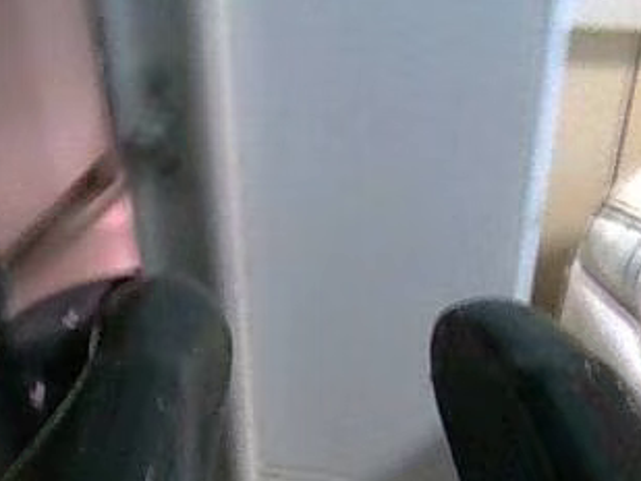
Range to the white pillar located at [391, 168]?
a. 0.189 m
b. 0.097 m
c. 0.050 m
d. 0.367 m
d
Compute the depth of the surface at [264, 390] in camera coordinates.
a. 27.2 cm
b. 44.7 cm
b
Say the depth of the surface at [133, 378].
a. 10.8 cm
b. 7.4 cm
b
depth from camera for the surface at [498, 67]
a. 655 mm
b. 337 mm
b
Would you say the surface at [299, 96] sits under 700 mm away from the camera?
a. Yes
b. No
a
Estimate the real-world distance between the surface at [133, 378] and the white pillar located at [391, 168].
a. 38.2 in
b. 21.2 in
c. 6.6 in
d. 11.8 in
d
